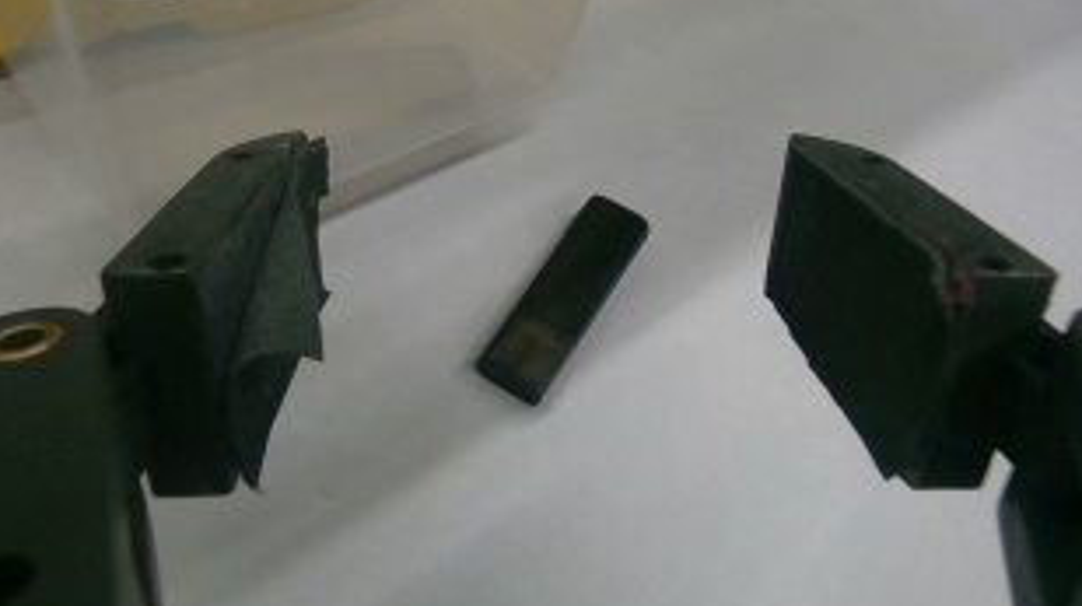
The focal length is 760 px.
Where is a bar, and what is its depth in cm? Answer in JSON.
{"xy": [565, 295], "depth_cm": 17.9}
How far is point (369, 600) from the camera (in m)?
0.133
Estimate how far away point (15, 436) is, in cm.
6.0
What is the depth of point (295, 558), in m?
0.136
